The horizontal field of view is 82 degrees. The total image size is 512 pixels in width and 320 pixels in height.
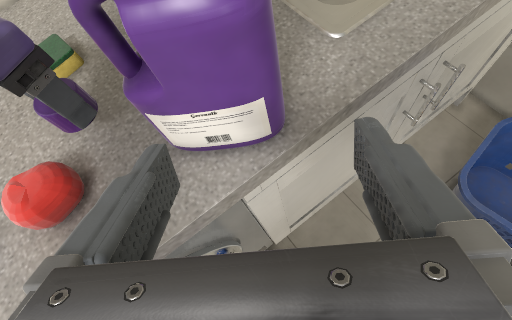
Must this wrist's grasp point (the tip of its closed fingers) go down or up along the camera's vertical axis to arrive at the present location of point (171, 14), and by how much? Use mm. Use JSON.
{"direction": "up", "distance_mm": 97}

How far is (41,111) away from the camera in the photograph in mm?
344

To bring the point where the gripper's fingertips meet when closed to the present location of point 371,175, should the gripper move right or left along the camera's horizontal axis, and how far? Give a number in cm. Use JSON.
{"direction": "right", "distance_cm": 4.5}

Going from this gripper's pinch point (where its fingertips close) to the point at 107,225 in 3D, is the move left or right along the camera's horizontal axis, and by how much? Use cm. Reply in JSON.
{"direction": "left", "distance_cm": 5.3}

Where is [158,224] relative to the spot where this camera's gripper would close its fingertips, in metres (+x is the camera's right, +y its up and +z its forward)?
(-0.046, -0.032, -0.022)

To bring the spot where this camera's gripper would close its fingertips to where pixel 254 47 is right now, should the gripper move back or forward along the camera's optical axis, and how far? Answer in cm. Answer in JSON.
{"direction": "forward", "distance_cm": 8.2}

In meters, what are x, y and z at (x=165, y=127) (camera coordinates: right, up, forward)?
(-0.102, 0.037, 0.330)

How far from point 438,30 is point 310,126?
23.0cm

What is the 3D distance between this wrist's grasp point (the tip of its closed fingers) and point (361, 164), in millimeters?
50

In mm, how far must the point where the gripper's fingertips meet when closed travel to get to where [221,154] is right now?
234

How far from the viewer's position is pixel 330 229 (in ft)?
3.937

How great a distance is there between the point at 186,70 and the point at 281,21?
27.9 cm

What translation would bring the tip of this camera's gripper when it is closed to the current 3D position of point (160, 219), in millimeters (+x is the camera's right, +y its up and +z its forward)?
(-46, -30, -19)

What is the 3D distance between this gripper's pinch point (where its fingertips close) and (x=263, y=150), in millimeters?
222

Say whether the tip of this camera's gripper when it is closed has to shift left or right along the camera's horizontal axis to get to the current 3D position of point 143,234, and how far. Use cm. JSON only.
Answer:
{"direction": "left", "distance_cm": 4.8}

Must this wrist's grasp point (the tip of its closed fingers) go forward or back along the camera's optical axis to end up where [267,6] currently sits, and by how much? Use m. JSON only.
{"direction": "forward", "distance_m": 0.065}

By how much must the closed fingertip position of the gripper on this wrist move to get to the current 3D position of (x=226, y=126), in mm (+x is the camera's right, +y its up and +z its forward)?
(-35, 35, 173)

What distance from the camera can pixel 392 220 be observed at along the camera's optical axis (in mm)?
103

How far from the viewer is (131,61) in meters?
0.283

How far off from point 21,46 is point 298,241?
1105 millimetres
